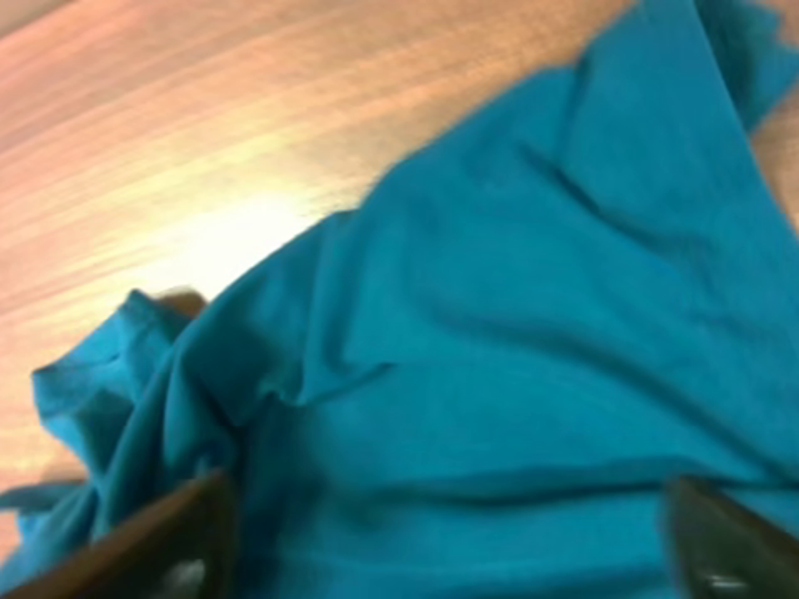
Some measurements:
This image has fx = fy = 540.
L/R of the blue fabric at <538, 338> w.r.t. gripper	right
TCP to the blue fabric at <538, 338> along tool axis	0.185 metres
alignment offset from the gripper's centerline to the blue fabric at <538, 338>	0.041 metres right; 0.070 metres down
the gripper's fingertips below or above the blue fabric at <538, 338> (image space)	below
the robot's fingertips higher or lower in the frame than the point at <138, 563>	higher
